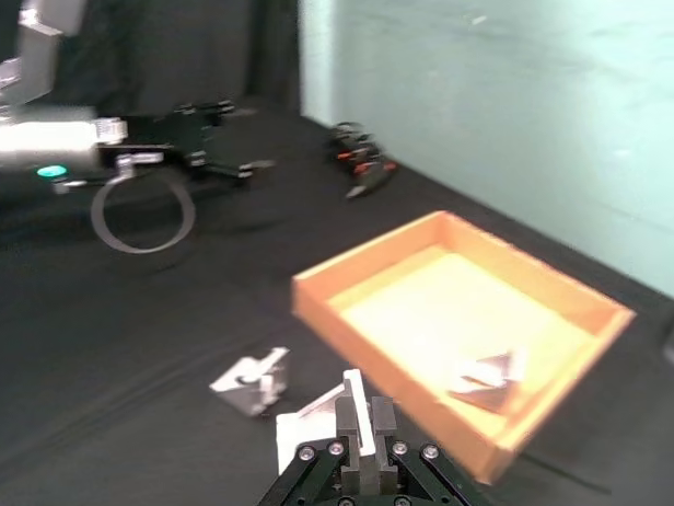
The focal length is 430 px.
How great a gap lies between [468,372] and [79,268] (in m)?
0.363

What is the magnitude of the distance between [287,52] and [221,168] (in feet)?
2.420

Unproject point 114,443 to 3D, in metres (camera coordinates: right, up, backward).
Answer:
(-0.143, -0.122, -0.270)

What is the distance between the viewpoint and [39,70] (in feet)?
1.027

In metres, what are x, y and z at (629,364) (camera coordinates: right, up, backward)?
(0.248, -0.094, -0.365)

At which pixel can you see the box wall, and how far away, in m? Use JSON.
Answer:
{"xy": [375, 355], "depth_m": 0.310}

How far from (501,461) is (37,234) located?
0.474m

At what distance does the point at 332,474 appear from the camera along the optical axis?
0.124 meters

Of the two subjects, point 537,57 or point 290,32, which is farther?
point 290,32

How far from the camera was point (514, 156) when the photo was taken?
82.5 cm

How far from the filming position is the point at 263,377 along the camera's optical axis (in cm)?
27.9

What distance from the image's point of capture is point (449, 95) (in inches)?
35.26

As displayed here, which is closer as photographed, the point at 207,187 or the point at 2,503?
the point at 2,503

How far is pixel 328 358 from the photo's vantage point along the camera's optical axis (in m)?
0.343

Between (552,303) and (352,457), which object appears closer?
(352,457)

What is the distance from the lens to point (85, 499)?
24.1 cm

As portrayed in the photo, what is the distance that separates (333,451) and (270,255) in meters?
0.331

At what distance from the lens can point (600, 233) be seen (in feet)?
2.456
